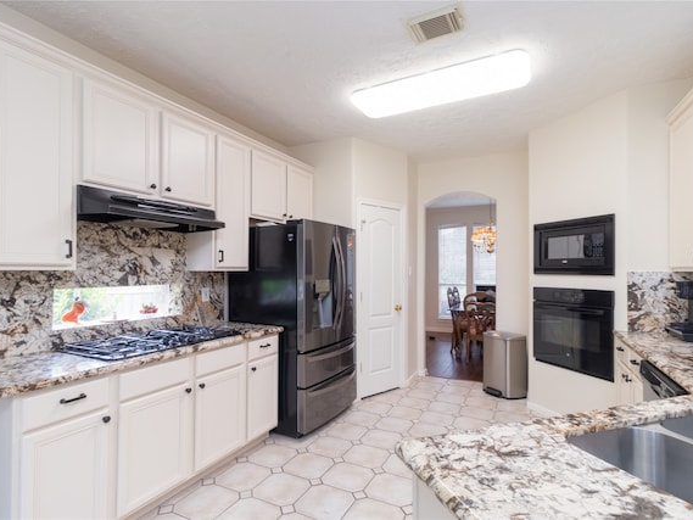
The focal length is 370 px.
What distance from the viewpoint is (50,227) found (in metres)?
1.79

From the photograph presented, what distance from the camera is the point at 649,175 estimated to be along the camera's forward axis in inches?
103

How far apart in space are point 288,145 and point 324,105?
1054 mm

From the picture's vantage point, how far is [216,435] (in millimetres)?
2346

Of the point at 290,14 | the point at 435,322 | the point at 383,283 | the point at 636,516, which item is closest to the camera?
the point at 636,516

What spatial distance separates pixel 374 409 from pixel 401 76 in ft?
9.33

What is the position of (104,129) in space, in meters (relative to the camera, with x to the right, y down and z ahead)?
(-1.29, -0.69, 1.99)

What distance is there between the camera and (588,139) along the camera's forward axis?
9.57 ft

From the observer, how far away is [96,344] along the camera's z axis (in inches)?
83.4

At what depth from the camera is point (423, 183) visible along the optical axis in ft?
15.2

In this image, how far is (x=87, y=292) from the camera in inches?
88.0

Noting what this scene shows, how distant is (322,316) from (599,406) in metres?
2.24

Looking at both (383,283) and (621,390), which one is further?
(383,283)

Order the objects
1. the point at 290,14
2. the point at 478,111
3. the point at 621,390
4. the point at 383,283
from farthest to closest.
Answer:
the point at 383,283, the point at 478,111, the point at 621,390, the point at 290,14

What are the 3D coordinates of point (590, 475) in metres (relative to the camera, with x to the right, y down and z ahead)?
(0.53, 0.47, 0.79)

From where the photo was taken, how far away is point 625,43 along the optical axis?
213 cm

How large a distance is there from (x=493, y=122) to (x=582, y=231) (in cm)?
122

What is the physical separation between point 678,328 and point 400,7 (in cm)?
256

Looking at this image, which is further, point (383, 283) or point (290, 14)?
point (383, 283)

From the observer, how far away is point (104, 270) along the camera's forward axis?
7.62 ft

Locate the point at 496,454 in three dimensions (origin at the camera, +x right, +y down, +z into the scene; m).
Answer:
(0.36, 0.47, 0.89)

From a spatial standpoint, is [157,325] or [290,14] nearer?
[290,14]

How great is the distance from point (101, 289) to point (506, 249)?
12.5 ft
